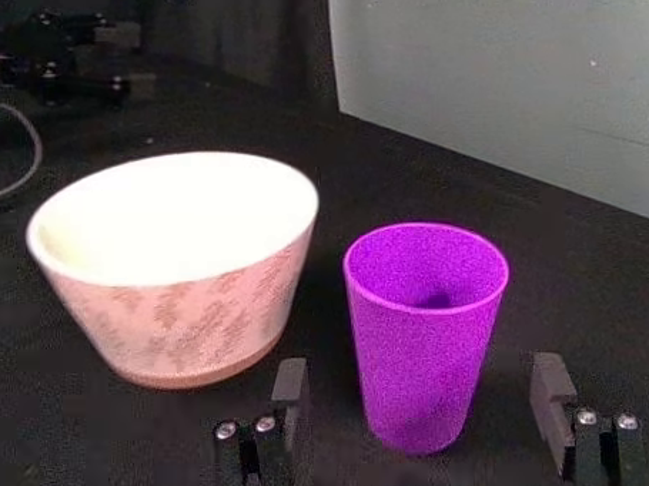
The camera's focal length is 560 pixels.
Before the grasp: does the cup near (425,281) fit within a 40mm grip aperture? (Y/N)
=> N.
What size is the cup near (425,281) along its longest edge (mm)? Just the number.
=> 97
